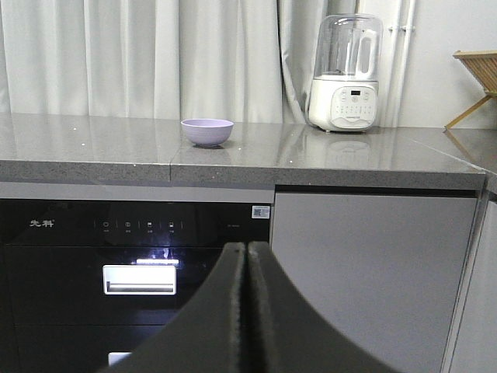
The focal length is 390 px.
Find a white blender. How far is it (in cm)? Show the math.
Position in the image: (344, 91)
Edge pixels: (315, 70), (377, 74)
Apparent size = sqrt((377 - 315)^2 + (74 - 70)^2) = 62 px
True size ≈ 20.9 cm
Distance from the camera = focal length * true size / apparent size = 390 * 20.9 / 62 = 131.5 cm
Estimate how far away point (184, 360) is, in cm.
6.1
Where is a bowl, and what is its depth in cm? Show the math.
Position in the image: (204, 132)
Edge pixels: (183, 132), (231, 132)
Apparent size = 231 - 183 = 48 px
True size ≈ 11.7 cm
Distance from the camera = focal length * true size / apparent size = 390 * 11.7 / 48 = 95.1 cm
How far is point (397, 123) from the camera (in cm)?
144.7
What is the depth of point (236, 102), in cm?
142.5
